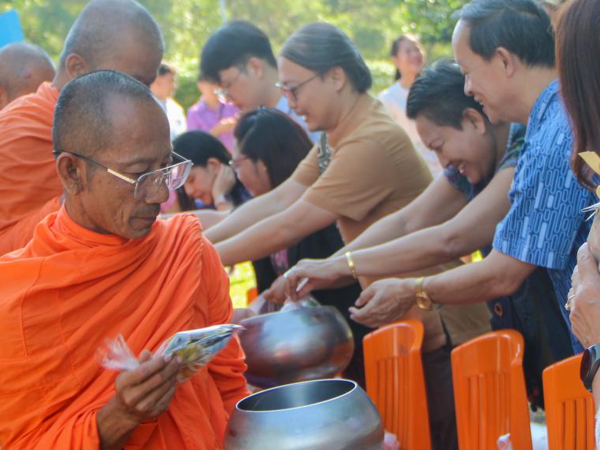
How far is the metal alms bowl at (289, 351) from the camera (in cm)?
292.2
